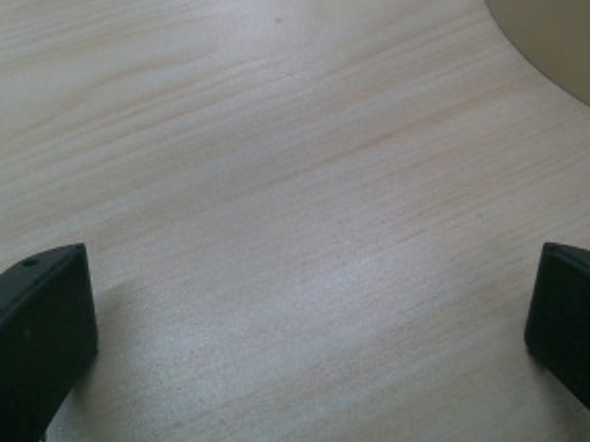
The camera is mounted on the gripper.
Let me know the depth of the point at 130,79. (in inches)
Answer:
6.1in
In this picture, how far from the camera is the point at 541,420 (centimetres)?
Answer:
12.0cm
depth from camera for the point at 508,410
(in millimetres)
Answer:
120mm
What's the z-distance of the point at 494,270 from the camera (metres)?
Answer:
0.137m
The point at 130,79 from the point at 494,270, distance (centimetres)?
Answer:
13.6cm
